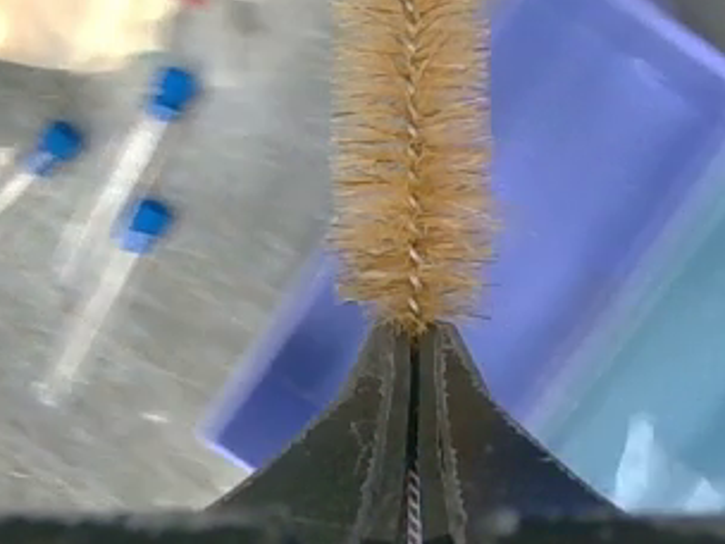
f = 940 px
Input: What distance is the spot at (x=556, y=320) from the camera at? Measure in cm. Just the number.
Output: 32.0
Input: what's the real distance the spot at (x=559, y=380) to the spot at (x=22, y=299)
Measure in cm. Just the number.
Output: 19.2
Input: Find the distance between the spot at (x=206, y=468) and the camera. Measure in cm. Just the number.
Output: 34.9
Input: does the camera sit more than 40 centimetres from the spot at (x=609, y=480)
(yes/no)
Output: No
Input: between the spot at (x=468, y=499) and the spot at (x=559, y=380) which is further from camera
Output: spot at (x=559, y=380)
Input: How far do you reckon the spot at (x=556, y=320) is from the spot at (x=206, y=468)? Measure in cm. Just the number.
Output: 13.8
